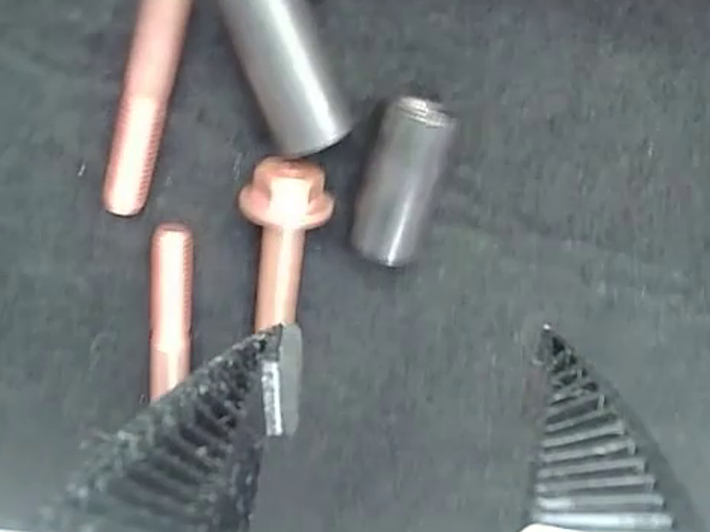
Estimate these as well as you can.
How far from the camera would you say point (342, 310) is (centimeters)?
about 18.5 cm
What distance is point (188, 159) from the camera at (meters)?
about 0.165 m
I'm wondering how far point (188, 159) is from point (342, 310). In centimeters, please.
about 5.7 cm
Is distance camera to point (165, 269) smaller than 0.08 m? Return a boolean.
false
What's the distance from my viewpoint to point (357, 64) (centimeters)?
about 15.7 cm
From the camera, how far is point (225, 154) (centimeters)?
about 16.5 cm
